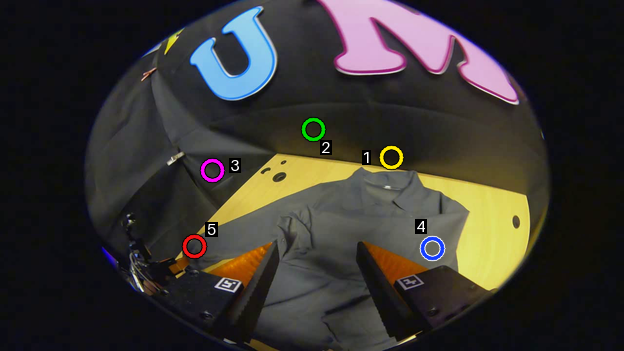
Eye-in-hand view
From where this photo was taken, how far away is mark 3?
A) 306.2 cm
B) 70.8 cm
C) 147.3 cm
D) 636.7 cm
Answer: B) 70.8 cm
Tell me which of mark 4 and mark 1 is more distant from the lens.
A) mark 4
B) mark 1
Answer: B) mark 1
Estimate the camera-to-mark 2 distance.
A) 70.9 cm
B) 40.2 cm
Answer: B) 40.2 cm
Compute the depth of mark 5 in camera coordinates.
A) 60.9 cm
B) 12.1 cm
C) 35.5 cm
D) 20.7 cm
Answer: C) 35.5 cm
